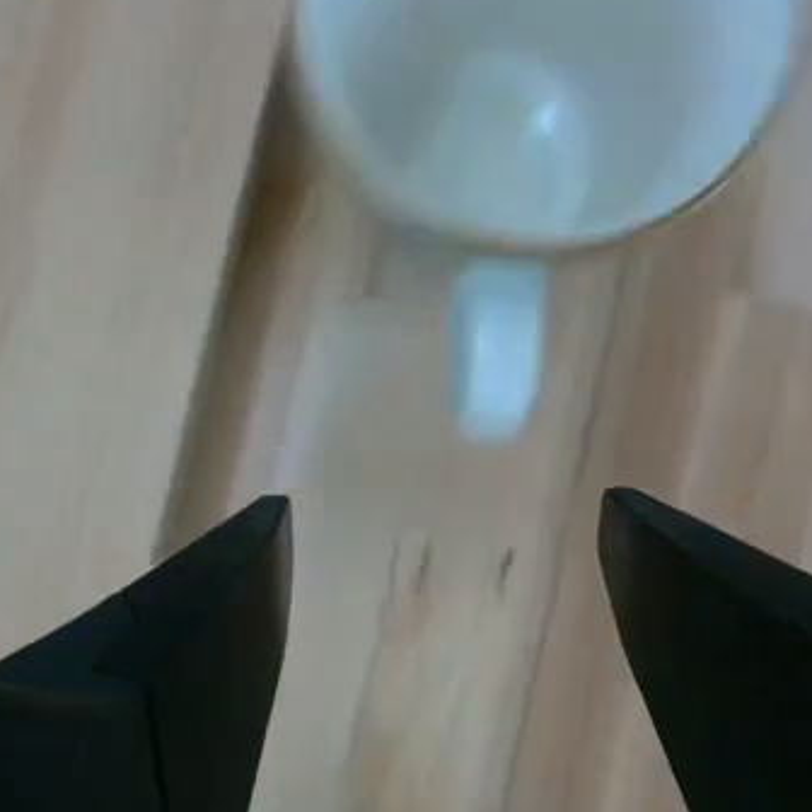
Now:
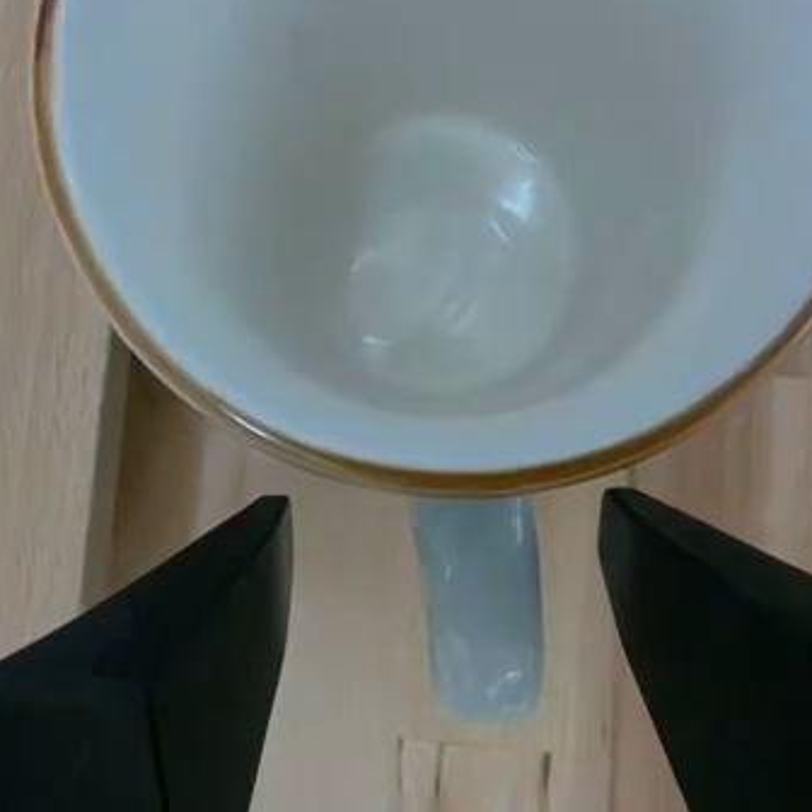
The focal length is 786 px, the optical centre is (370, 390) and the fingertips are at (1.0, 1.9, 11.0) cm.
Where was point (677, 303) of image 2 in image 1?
[654, 191]
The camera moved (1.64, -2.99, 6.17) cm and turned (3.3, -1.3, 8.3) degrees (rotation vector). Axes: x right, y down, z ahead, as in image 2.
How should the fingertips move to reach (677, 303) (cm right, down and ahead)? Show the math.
In image 1: (654, 191)
Lens distortion: small
Corrected for the turn = (654, 191) rotated by (-3.3, 1.3, -8.3) degrees = (642, 197)
Disparity in y = 197 − 303 = -106 px
Pixels from centre = 197 − 390 = -193 px
Depth = (focal length × move down − pixels from centre × move ahead) ÷ disparity = (786 × (-2.99) − (-193) × 6.17) ÷ (-106) = (-2350.14 − (-1190.81)) ÷ (-106) = -1159.33 ÷ (-106) = 10.9 cm
Right of the camera = (x − centre x) × depth ÷ focal length = (677 − 370) × 10.9 ÷ 786 = 4.3 cm
Down from the camera = (y − centre y) × depth ÷ focal length = (303 − 390) × 10.9 ÷ 786 = -1.2 cm
Offset = (right, down, depth) − fingertips = (4.3, -1.2, 10.9) − (1.0, 1.9, 11.0) = (3.3, -3.1, -0.1) cm
Is that point where the fingertips would close? no
